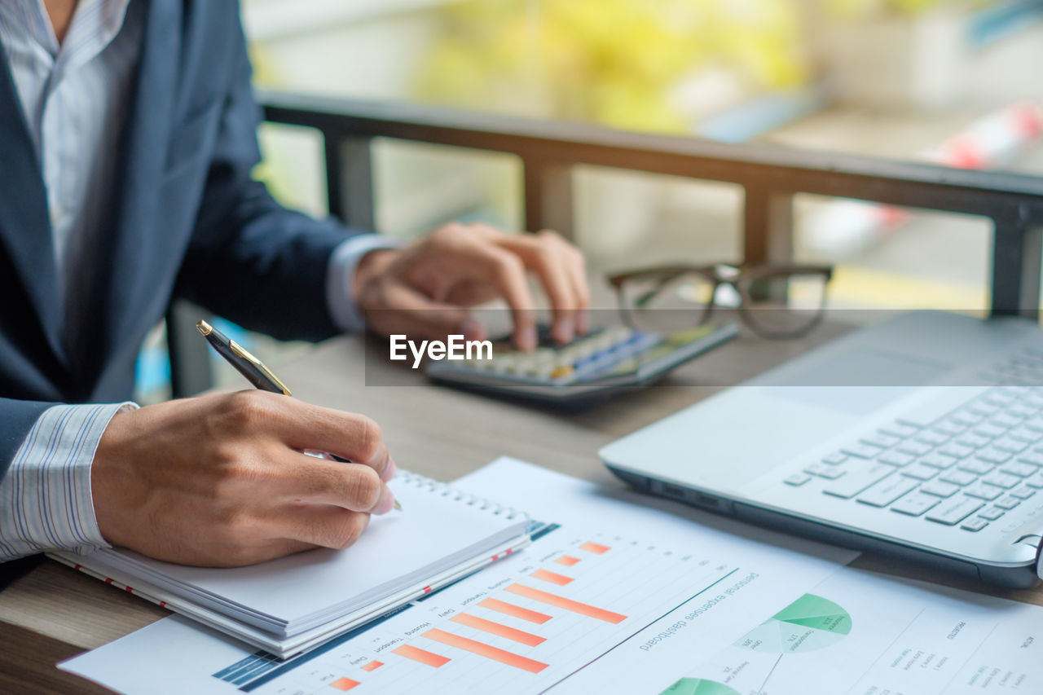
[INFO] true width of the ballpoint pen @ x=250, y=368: 0.9 cm
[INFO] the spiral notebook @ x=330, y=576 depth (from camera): 65.7 cm
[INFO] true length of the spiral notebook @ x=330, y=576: 20.0 cm
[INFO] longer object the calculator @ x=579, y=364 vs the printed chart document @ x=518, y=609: The printed chart document
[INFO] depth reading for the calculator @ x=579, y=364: 87.6 cm
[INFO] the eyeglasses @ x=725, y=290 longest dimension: 13.3 cm
